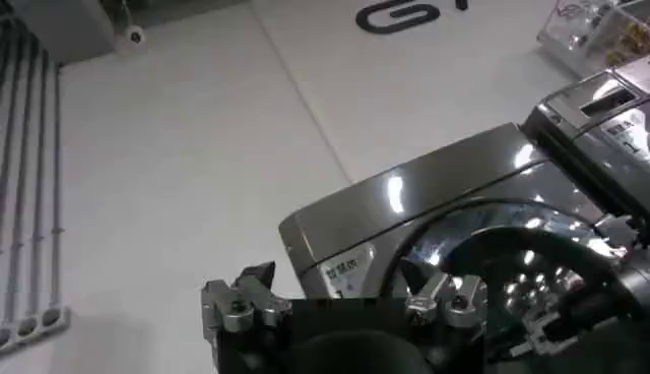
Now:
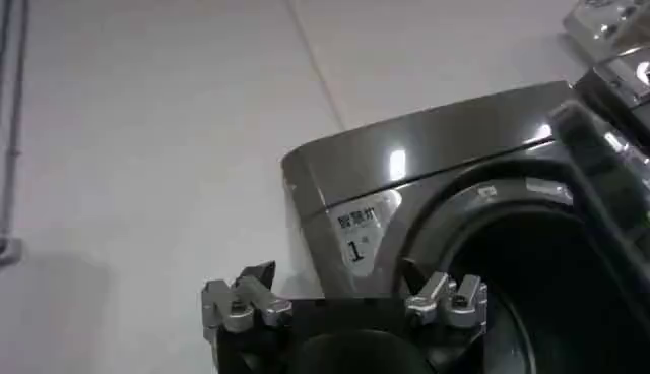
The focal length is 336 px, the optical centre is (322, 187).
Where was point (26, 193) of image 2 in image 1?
[71, 265]
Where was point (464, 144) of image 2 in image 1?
[428, 193]
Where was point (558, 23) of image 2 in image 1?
[533, 39]
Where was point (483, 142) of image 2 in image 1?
[444, 189]
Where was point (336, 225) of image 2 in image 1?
[326, 276]
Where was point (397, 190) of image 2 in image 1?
[373, 241]
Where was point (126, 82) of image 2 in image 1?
[145, 153]
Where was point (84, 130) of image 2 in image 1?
[114, 201]
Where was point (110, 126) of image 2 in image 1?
[135, 195]
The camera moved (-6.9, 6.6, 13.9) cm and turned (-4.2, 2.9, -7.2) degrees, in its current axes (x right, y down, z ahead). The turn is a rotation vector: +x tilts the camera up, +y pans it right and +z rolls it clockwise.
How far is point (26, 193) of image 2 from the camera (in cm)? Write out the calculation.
Match in image 1: (71, 265)
Lens distortion: small
Corrected for the turn = (71, 265) rotated by (4.2, -2.9, 7.2) degrees = (40, 208)
Parallax in y = 208 - 193 = 15 px
Pixels from centre = 208 - 187 = 21 px
Depth = (focal length · move down - pixels from centre · move ahead) / parallax = (336 · 6.6 - 21 · 13.9) / 15 = (2217.6 - 291.9) / 15 = 1925.7 / 15 = 128.4 cm
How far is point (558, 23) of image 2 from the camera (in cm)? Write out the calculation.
Match in image 1: (533, 39)
Lens distortion: small
Corrected for the turn = (533, 39) rotated by (4.2, -2.9, 7.2) degrees = (535, 41)
Parallax in x = 535 - 558 = -23 px
Pixels from centre = 535 - 322 = 213 px
Depth = (focal length · move right - pixels from centre · move ahead) / parallax = (336 · (-6.9) - 213 · 13.9) / (-23) = (-2318.4 - 2960.7) / (-23) = -5279.1 / (-23) = 229.5 cm
